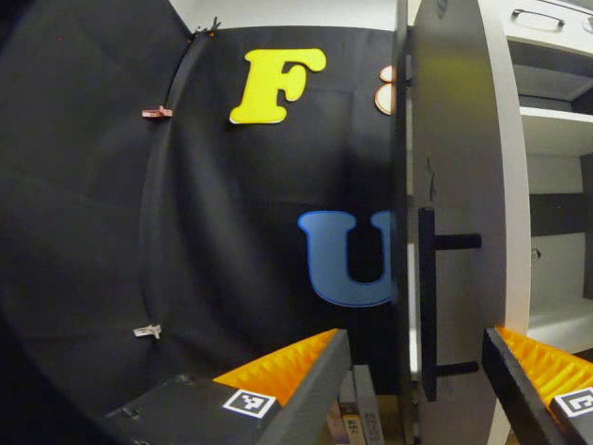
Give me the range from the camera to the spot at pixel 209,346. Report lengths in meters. Approx. 0.863 meters
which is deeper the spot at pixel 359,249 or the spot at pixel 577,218 The spot at pixel 359,249
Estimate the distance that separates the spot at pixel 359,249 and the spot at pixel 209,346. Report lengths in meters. Approx. 0.600 meters
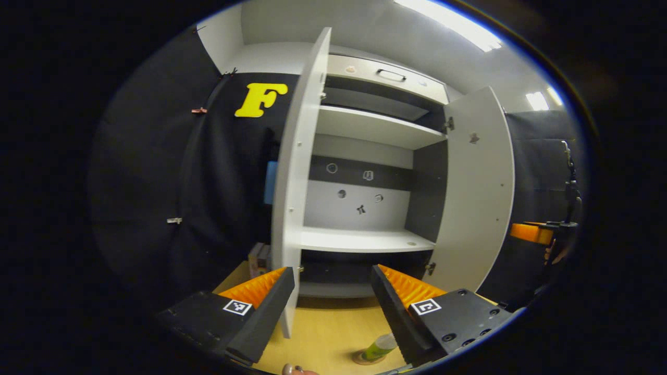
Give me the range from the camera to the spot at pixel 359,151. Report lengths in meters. Approx. 0.732 meters
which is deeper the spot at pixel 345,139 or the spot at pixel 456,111 The spot at pixel 345,139
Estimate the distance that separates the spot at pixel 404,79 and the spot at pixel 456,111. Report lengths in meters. Approx. 0.239 meters
